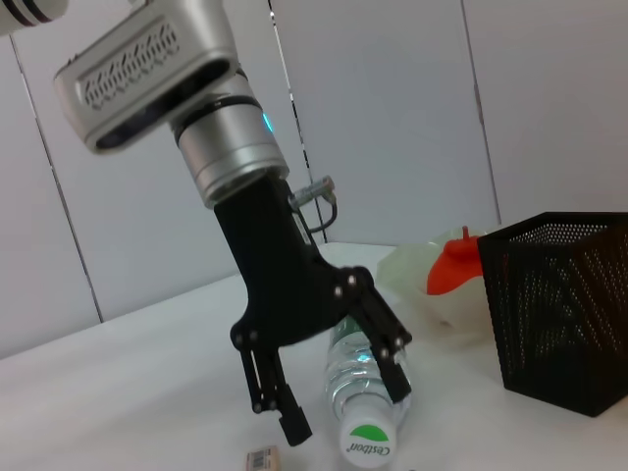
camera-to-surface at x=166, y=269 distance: 933 millimeters.
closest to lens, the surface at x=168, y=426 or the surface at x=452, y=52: The surface at x=168, y=426.
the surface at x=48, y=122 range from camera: 834 millimeters.
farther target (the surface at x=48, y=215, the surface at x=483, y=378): The surface at x=48, y=215.
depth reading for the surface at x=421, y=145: 814 millimeters.
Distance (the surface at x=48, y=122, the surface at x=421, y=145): 518 millimeters.
